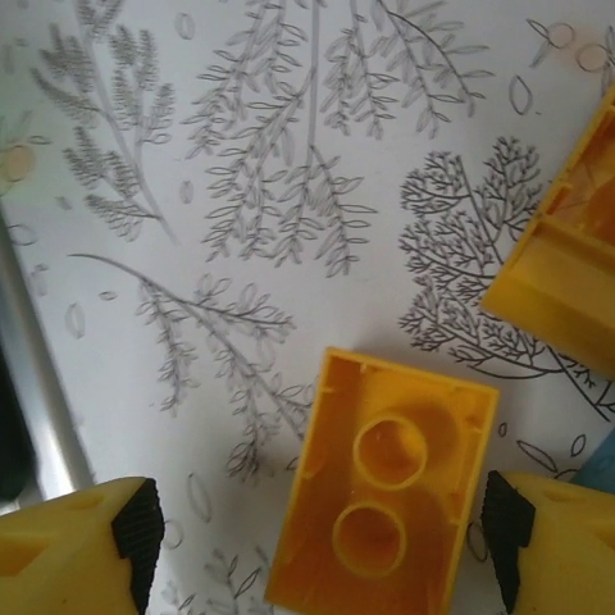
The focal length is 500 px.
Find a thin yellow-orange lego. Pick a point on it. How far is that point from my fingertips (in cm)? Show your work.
Where the fingertips would meet: pixel (322, 497), depth ≈ 9.3 cm
Thin yellow-orange lego: pixel (370, 543), depth ≈ 9.7 cm
Forward = object depth - fingertip depth = 9.7 - 9.3 = 0.4 cm
Right of the fingertips ≈ 0.9 cm
Down from the fingertips ≈ 1.0 cm
Total distance = √(forward² + right² + down²) = √(0.4² + 0.9² + 1.0²) = 1.4 cm
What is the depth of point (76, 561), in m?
0.063
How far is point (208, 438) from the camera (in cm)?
12.0
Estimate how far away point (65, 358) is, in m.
0.131
